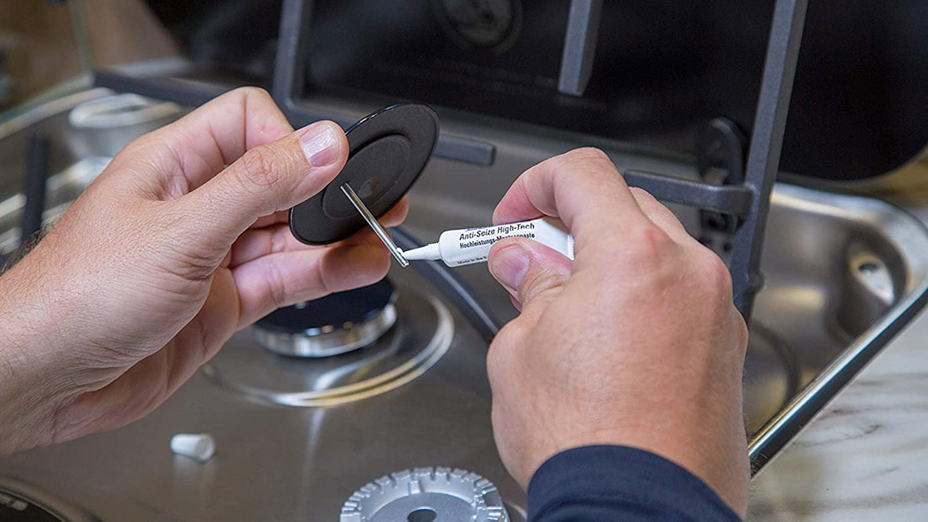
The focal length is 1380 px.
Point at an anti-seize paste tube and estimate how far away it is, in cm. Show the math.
Pixel: (489, 235)
Opposite edges: (402, 252), (568, 232)
Apparent size = √((568 - 402)² + (252 - 232)²) = 167 px
True size ≈ 6.1 cm
Depth = focal length × true size / apparent size = 1380 × 6.1 / 167 = 50.4 cm
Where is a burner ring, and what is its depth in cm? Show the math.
Pixel: (341, 368)
Opposite edges: (213, 383), (452, 337)
Apparent size = √((452 - 213)² + (383 - 337)²) = 243 px
True size ≈ 11.4 cm
Depth = focal length × true size / apparent size = 1380 × 11.4 / 243 = 64.7 cm
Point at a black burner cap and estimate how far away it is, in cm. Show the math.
Pixel: (369, 171)
Opposite edges: (304, 242), (430, 108)
Apparent size = √((430 - 304)² + (242 - 108)²) = 184 px
True size ≈ 7.2 cm
Depth = focal length × true size / apparent size = 1380 × 7.2 / 184 = 54.0 cm
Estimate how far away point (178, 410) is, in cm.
62.4
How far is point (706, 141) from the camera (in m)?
0.651
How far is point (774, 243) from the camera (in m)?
0.703
